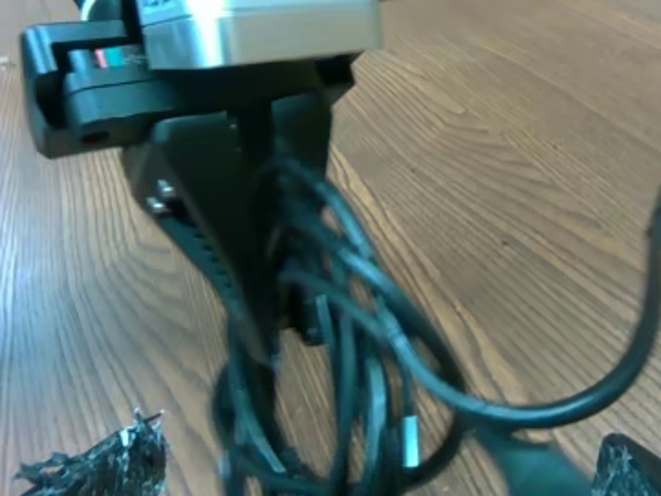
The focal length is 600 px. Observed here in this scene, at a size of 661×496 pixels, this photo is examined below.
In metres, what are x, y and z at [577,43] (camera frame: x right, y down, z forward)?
(0.257, -0.213, 0.594)

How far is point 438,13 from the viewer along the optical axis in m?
0.703

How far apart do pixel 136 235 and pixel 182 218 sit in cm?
32.0

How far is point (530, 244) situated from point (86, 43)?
320 millimetres

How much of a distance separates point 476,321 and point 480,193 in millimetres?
127

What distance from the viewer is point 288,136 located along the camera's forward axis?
176 mm

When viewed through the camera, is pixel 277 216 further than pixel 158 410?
No

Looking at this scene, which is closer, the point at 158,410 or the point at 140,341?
the point at 158,410

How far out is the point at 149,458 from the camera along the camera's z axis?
91mm

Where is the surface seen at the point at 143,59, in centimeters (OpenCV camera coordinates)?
(-4.9, -5.0, 16.0)

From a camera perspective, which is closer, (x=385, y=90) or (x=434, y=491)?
(x=434, y=491)

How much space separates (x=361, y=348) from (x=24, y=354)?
14.20 inches

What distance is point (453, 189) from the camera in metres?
0.462

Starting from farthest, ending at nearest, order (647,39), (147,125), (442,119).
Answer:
(647,39)
(442,119)
(147,125)

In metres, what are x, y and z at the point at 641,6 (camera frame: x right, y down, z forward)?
(0.339, -0.264, 0.615)

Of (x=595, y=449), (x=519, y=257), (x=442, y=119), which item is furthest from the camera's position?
(x=442, y=119)

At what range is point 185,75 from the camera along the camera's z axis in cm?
16.3

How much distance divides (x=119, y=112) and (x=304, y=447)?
8.98 inches

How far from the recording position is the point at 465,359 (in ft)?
1.138

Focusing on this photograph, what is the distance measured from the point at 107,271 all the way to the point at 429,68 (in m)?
0.368

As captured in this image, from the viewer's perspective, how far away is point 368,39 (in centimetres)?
12.1

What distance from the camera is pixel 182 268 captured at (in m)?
0.457

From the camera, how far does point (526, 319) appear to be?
35.8 centimetres
